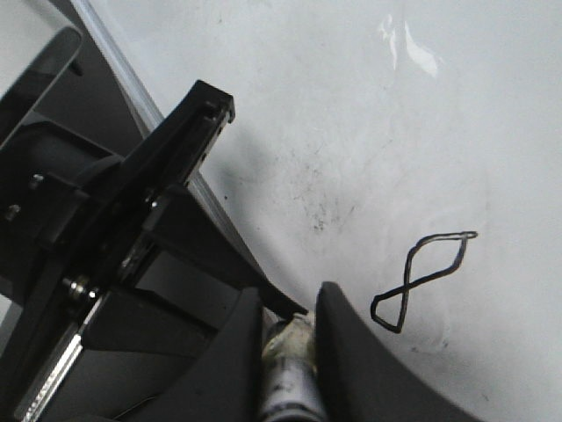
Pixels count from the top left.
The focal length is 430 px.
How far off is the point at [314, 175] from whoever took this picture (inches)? 9.7 inches
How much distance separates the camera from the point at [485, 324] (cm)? 19.3 centimetres
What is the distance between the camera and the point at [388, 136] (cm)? 21.7 centimetres
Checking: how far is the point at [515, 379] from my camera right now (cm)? 18.6 centimetres
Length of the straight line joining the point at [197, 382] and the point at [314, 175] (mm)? 185 millimetres
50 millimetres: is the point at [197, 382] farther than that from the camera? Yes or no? yes
